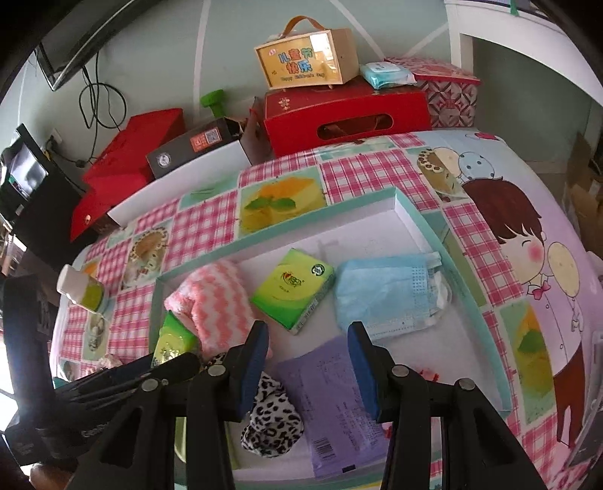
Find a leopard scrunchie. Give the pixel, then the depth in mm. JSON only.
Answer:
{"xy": [273, 418], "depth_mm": 125}

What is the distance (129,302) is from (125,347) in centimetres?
7.3

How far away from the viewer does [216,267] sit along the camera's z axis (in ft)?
0.695

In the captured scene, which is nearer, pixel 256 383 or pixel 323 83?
pixel 256 383

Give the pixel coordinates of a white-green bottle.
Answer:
(81, 288)

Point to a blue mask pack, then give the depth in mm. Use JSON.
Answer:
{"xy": [388, 294], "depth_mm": 161}

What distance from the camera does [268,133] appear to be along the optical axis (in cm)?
37.7

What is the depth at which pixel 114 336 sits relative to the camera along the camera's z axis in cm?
25.1

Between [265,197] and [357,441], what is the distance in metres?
0.288

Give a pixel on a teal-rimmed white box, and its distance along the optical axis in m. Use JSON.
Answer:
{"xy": [399, 196], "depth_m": 0.213}

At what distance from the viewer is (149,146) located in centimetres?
38.6

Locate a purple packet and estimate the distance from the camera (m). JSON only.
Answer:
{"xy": [332, 406], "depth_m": 0.139}

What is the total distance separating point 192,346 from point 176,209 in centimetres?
28.2

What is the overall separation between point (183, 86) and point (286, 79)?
0.317 metres

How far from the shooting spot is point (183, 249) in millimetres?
292

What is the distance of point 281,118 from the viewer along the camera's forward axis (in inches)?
14.22

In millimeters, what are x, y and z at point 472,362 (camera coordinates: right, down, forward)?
(132, 76, 137)

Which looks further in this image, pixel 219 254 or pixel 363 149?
pixel 363 149

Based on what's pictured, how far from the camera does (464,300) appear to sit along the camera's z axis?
0.149 metres

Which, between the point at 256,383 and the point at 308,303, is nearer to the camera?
the point at 256,383

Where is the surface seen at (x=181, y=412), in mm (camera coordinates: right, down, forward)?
(-45, 53, 63)

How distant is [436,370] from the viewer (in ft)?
0.474

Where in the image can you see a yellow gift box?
[305, 62]
